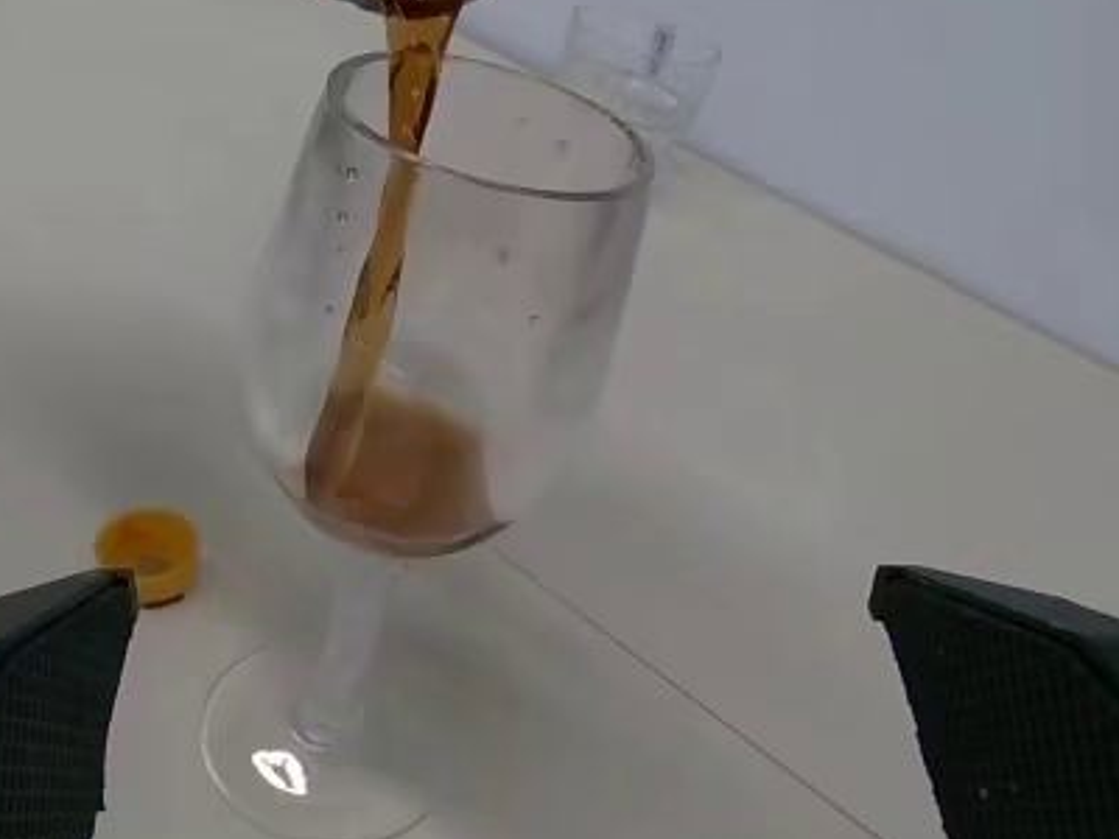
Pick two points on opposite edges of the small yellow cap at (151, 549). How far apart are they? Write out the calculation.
Physical size ≈ 3.1 cm
Edges: (117, 517), (193, 588)
Size in pixels = sqrt((193 - 117)^2 + (588 - 517)^2) = 104 px
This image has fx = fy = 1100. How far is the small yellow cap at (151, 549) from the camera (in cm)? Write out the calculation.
Distance = focal length * physical size / size in pixels = 1100 * 3.1 / 104 = 32.8 cm
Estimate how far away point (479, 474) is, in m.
0.20
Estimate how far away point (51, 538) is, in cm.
32.8
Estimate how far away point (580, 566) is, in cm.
37.2
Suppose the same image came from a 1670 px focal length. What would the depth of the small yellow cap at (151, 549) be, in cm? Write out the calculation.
Distance = focal length * physical size / size in pixels = 1670 * 3.1 / 104 = 49.8 cm
